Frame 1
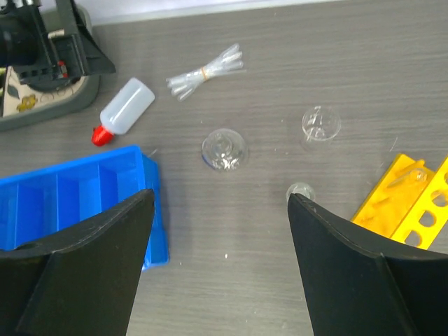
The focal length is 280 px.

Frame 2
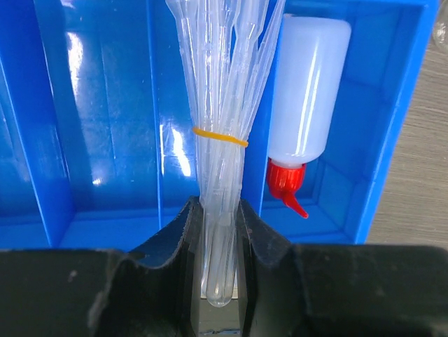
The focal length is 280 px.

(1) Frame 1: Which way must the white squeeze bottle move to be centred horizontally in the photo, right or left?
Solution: right
